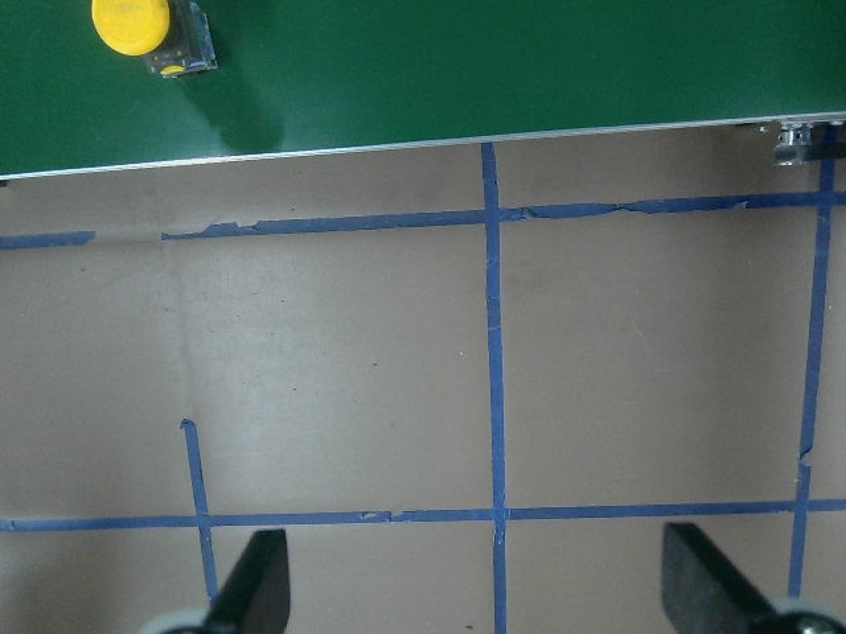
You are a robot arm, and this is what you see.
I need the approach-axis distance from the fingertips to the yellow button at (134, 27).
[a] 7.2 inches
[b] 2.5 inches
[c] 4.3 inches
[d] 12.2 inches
a
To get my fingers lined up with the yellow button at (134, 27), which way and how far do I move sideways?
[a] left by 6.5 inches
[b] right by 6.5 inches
a
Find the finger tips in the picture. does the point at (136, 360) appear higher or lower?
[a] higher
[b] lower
a
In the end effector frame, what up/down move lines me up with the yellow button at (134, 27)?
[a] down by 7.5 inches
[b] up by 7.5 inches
b
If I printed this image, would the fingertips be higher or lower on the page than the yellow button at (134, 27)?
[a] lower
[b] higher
a
